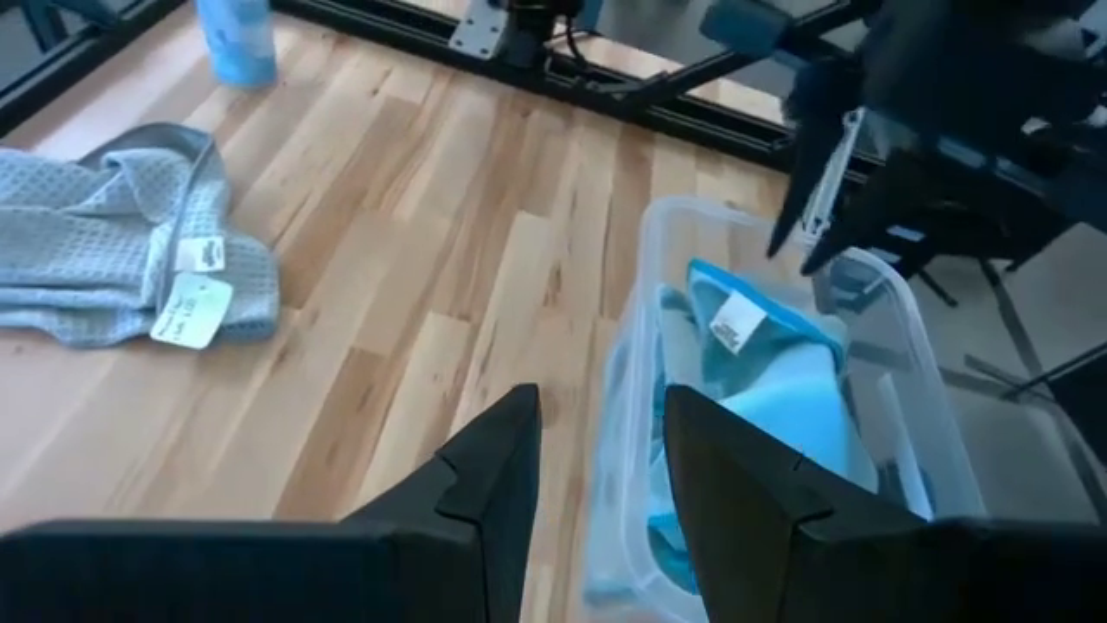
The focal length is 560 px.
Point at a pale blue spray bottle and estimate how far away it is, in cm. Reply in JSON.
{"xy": [236, 40], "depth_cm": 51.0}
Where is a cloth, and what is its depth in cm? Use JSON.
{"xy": [101, 213], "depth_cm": 40.4}
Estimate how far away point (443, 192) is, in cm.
53.4
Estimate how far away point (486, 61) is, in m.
0.650
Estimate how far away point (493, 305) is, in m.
0.471
